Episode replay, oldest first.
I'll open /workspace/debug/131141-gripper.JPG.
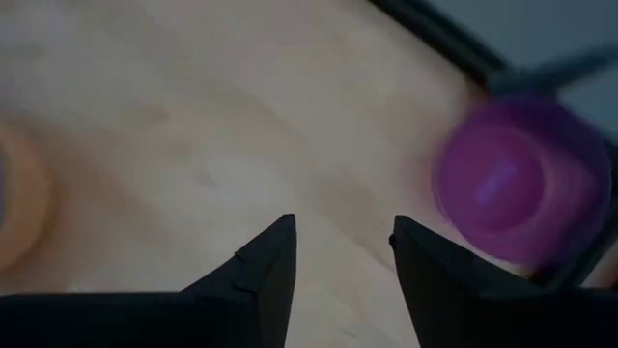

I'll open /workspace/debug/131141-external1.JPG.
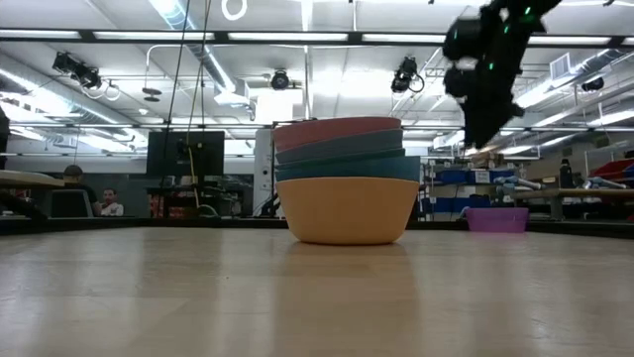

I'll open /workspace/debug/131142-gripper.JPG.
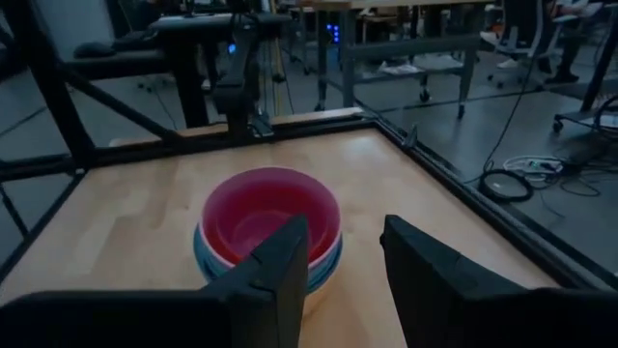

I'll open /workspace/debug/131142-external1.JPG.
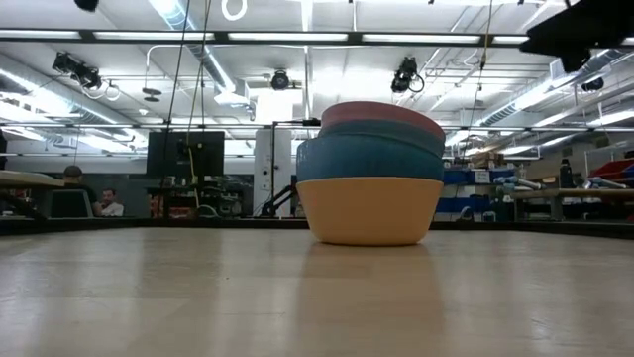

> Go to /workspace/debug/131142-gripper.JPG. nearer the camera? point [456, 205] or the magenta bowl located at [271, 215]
The magenta bowl located at [271, 215].
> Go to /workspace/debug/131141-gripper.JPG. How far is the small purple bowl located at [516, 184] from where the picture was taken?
26.0 centimetres.
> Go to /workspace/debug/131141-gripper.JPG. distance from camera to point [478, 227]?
25.8 centimetres.
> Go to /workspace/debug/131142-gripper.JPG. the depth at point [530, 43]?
345.5 centimetres.
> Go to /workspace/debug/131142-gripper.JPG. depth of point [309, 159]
73.5 centimetres.
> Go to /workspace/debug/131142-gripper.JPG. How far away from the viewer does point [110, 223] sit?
55.2 centimetres.
